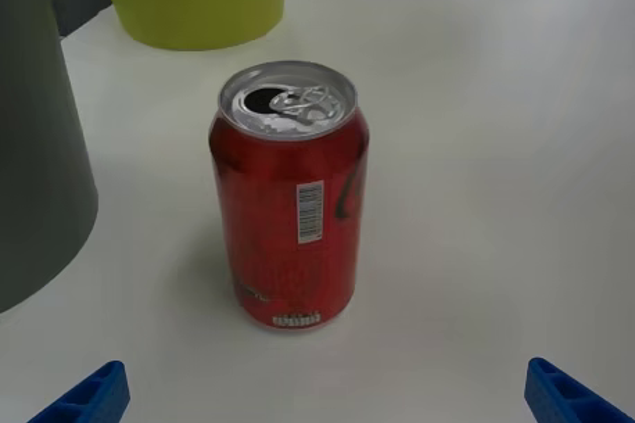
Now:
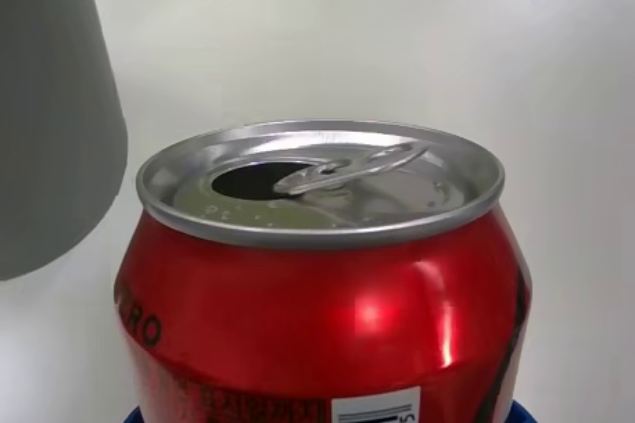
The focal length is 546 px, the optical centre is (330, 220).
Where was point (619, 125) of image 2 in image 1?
[604, 188]
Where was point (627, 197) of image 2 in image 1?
[624, 251]
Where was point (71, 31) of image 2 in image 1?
[27, 58]
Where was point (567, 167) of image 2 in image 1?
[553, 225]
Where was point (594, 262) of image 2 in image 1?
[594, 315]
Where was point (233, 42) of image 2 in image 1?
hidden
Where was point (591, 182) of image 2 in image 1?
[581, 238]
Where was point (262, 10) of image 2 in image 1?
hidden
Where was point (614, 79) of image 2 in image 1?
[594, 150]
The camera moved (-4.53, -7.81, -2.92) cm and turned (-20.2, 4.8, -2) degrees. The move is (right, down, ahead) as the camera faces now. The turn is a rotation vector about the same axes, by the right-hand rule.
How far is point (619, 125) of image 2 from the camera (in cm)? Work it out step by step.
Match in image 1: (604, 188)
Lens distortion: small
Without the rotation = (604, 188) rotated by (20.2, -4.8, 2) degrees = (573, -3)
Shift in y = -3 - 125 = -128 px
Pixels from centre = -3 - 220 = -223 px
Depth = (focal length * move down - pixels from centre * move ahead) / shift = (546 * (-7.81) - (-223) * (-2.92)) / (-128) = (-4264.26 - 651.16) / (-128) = -4915.42 / (-128) = 38.4 cm
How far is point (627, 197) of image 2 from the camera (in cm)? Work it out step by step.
Match in image 1: (624, 251)
Lens distortion: small
Without the rotation = (624, 251) rotated by (20.2, -4.8, 2) degrees = (579, 66)
Shift in y = 66 - 197 = -131 px
Pixels from centre = 66 - 220 = -154 px
Depth = (focal length * move down - pixels from centre * move ahead) / shift = (546 * (-7.81) - (-154) * (-2.92)) / (-131) = (-4264.26 - 449.68) / (-131) = -4713.94 / (-131) = 36.0 cm
